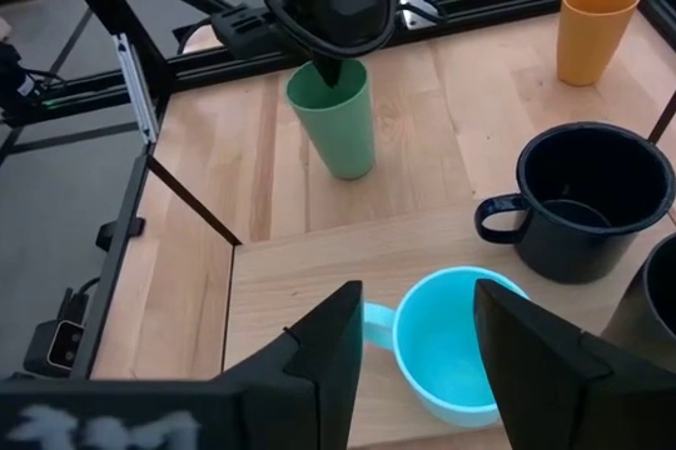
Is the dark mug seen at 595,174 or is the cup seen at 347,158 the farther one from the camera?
The cup is farther.
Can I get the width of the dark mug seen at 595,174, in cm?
Something like 9.4 cm.
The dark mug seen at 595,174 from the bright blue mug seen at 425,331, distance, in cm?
My estimate is 19.4 cm.
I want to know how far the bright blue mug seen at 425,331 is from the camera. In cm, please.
It's 28.1 cm away.
